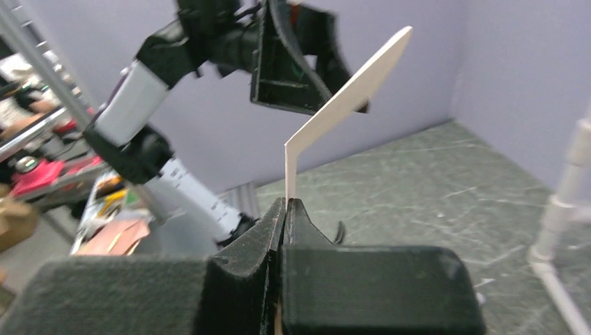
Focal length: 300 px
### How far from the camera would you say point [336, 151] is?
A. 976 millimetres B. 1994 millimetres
A

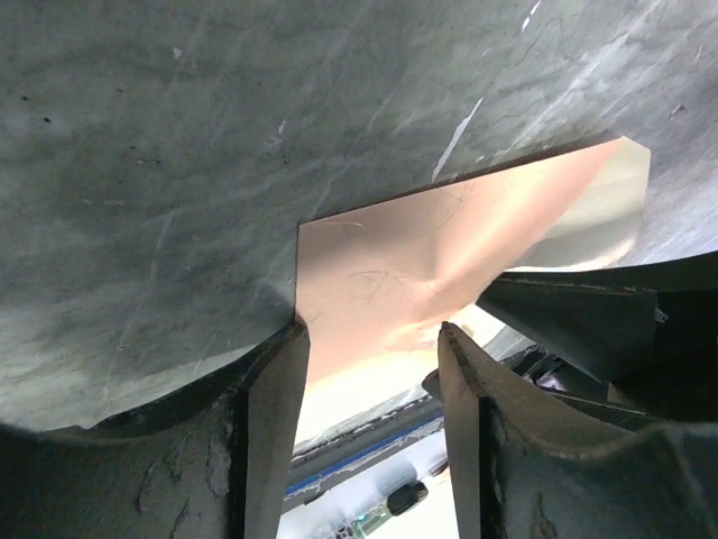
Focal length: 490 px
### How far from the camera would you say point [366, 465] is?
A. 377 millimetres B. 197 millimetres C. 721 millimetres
A

